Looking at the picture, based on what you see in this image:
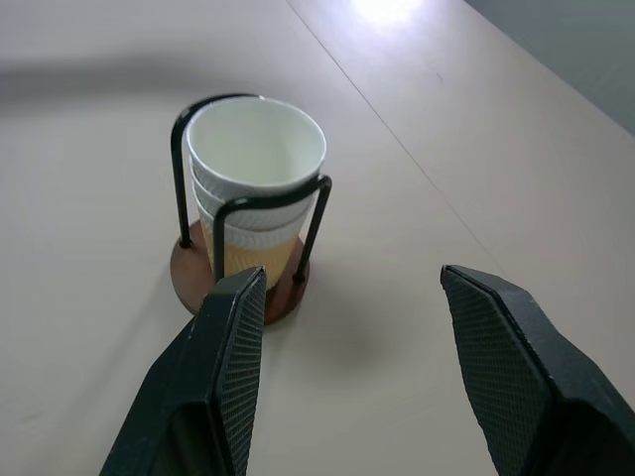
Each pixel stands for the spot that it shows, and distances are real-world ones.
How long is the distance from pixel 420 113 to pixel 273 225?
355mm

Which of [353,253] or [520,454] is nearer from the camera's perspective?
[520,454]

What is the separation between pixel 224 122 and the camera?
222mm

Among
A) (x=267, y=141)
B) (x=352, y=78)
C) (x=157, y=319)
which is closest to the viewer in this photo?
(x=267, y=141)

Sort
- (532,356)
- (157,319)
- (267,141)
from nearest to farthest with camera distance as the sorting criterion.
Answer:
(532,356), (267,141), (157,319)

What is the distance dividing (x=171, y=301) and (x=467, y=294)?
24.0 centimetres

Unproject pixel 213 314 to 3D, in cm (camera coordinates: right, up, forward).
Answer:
(-1.9, -1.5, 7.4)

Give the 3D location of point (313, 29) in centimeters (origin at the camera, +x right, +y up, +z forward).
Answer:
(0.2, 30.3, 57.0)

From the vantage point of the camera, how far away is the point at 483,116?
1.688 ft

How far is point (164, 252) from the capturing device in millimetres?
305

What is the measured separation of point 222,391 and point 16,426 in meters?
0.237

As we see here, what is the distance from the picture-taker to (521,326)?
0.070 m

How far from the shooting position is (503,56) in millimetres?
652

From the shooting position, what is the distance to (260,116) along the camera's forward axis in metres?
0.229

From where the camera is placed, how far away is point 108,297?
0.903ft

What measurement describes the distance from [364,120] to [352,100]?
3.8 cm

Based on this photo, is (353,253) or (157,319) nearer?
(157,319)

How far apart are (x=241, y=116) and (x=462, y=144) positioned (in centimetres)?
32.9

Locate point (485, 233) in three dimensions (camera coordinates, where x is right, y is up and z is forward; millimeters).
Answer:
(171, 3, 385)

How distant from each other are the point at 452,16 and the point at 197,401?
837 mm

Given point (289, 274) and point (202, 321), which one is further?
point (289, 274)

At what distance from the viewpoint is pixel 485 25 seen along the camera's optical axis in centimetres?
72.9

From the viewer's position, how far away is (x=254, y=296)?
0.087m
